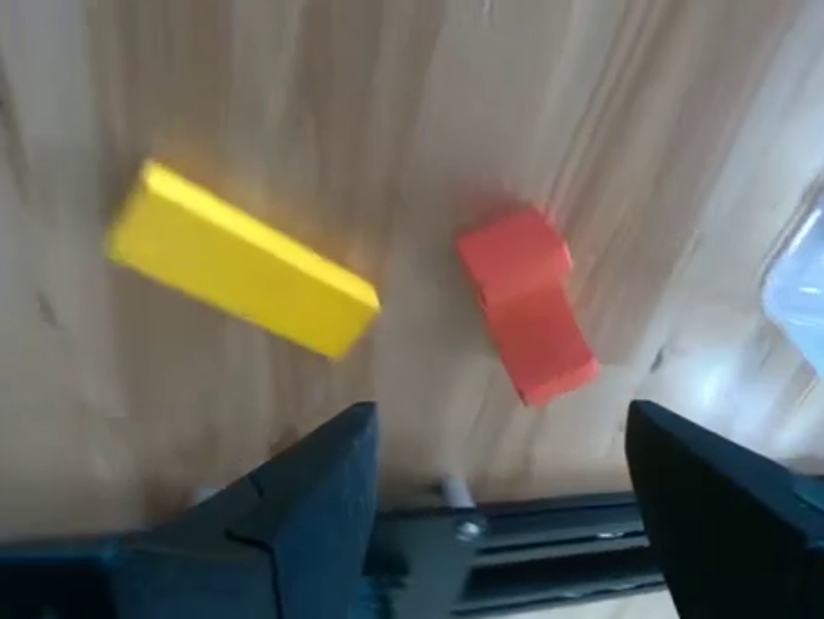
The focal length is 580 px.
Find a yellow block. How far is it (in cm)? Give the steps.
Pixel: (184, 236)
Endpoints: (124, 205), (362, 331)
Size in the image = sqrt((362 - 124)^2 + (331 - 205)^2) = 269 px
True size ≈ 7.6 cm
Depth = focal length * true size / size in the image = 580 * 7.6 / 269 = 16.4 cm
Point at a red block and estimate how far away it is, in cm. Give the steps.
Pixel: (511, 252)
Endpoints: (501, 220), (567, 391)
Size in the image = sqrt((567 - 501)^2 + (391 - 220)^2) = 183 px
True size ≈ 6.3 cm
Depth = focal length * true size / size in the image = 580 * 6.3 / 183 = 20.0 cm
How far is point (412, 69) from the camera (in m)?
0.160
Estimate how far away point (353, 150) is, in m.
0.169
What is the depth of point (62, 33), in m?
0.134
